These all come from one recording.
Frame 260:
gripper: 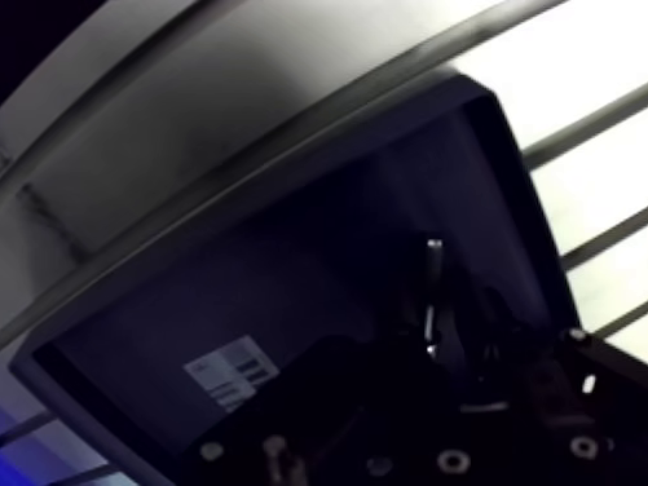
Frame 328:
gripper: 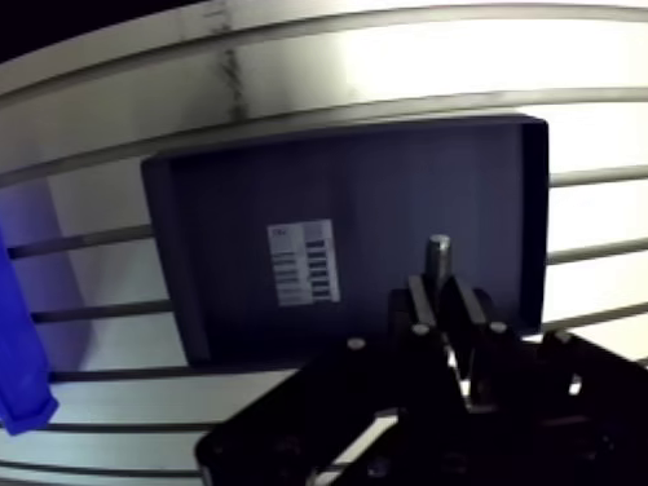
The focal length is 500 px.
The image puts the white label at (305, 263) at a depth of 11.1 inches.
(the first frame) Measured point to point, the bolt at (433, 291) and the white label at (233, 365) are 3.5 inches apart.
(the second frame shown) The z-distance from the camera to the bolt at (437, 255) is 6.6 inches.
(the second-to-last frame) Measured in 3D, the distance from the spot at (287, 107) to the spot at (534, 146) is 3.5 inches.
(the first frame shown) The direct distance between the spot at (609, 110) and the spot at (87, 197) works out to 7.9 inches.
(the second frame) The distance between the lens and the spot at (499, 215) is 10.7 inches.
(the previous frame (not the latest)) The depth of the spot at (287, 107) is 6.2 inches.
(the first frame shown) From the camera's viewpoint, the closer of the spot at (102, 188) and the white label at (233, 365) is the spot at (102, 188).
